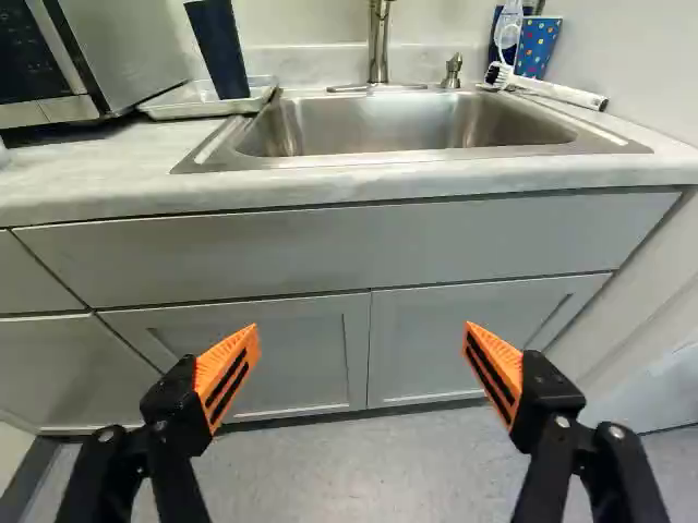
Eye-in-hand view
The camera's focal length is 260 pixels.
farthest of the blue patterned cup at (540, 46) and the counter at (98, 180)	the blue patterned cup
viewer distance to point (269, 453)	78.7cm
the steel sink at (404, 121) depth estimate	68.6cm
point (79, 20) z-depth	34.8cm
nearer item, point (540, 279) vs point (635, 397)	point (540, 279)
